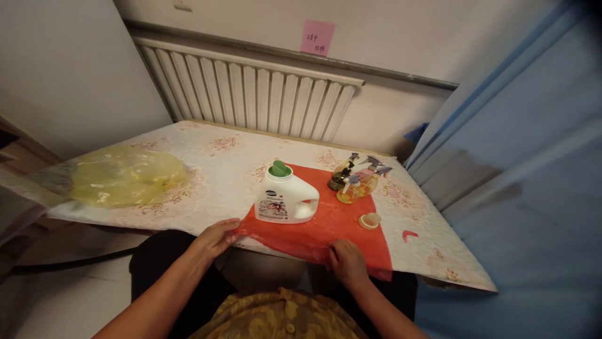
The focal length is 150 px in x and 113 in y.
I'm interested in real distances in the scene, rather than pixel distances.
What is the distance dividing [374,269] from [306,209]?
0.279m

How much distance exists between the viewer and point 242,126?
1.136 meters

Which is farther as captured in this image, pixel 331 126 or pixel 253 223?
pixel 331 126

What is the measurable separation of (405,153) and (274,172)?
120.1 centimetres

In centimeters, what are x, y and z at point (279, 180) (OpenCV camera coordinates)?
(-4.5, 3.1, 32.5)

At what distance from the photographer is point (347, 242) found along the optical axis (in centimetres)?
36.9

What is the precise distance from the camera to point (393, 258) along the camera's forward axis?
0.455 m

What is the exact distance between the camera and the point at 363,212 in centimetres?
58.8

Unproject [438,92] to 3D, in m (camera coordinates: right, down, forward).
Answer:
(0.732, -0.543, 0.798)

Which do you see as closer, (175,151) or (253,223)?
(253,223)

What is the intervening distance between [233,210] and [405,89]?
3.754ft

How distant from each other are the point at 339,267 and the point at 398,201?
51.6 centimetres

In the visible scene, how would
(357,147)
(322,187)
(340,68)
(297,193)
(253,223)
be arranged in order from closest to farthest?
(297,193), (253,223), (322,187), (340,68), (357,147)

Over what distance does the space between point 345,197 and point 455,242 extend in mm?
432

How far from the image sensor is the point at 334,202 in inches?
24.00

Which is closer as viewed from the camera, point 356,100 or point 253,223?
point 253,223

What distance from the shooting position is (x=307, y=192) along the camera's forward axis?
1.278 feet

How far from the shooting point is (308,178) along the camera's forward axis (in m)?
0.720

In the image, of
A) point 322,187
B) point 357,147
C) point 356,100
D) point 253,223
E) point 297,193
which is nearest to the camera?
point 297,193

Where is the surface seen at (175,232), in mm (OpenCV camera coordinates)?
(-352, 234, 427)

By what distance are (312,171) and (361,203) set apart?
299mm

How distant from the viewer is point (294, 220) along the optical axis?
47.0 cm

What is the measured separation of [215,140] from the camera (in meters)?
0.896
